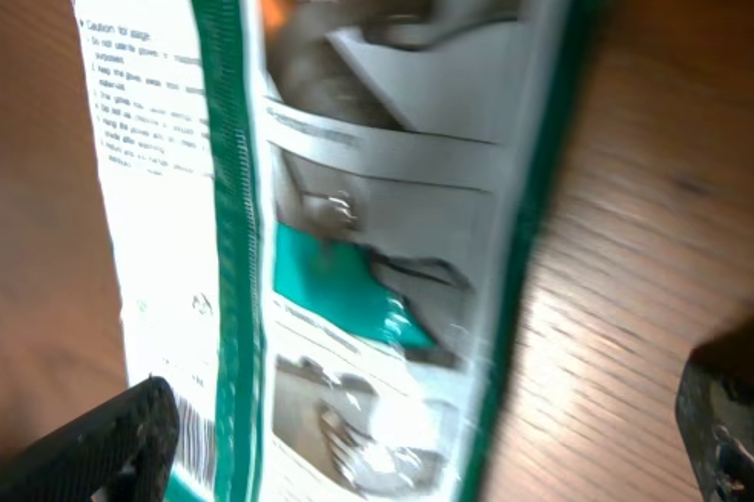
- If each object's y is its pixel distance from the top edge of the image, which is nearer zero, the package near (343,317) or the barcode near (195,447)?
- the package
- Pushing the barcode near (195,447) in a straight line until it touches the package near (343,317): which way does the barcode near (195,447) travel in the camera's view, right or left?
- right
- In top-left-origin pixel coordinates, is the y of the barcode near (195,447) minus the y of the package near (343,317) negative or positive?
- positive
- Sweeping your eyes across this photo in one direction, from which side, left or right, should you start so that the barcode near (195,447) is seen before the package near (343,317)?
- left
